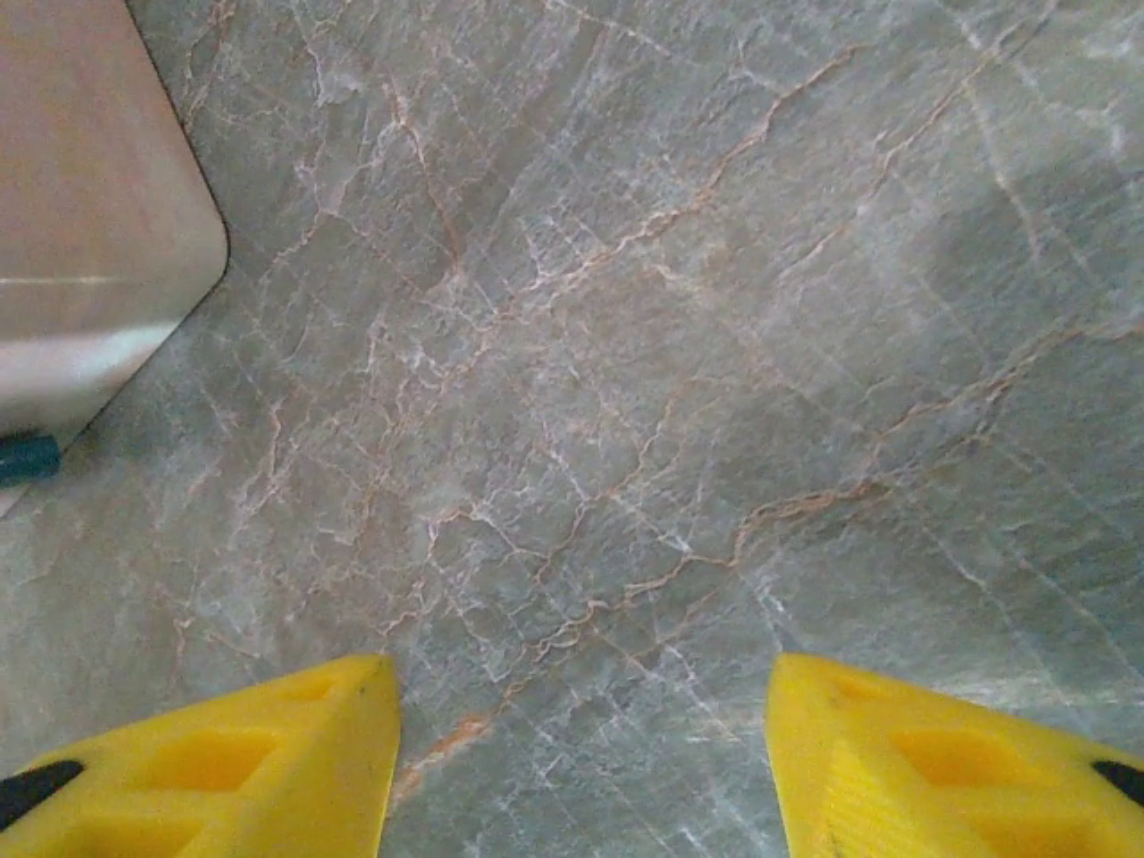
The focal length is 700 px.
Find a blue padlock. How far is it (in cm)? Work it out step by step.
Position in the image: (25, 460)
Edge pixels: (30, 435), (30, 479)
Size in the image = 479 - 435 = 44 px
True size: about 1.5 cm
Depth = focal length * true size / size in the image = 700 * 1.5 / 44 = 23.9 cm
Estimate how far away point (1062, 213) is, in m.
0.09
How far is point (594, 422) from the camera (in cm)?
13.5
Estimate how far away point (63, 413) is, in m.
0.22
